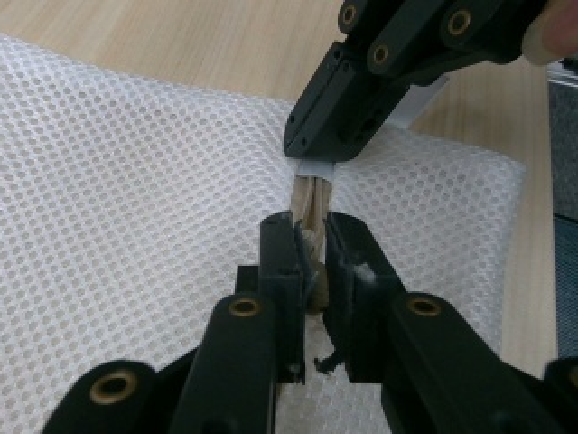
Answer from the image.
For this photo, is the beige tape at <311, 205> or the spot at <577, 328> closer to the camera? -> the beige tape at <311, 205>
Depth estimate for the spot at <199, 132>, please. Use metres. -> 0.149m
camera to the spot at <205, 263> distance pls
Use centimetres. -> 13.2cm
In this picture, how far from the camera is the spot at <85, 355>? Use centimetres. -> 11.8cm
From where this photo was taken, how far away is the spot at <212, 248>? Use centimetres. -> 13.4cm
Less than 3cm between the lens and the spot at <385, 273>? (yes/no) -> no
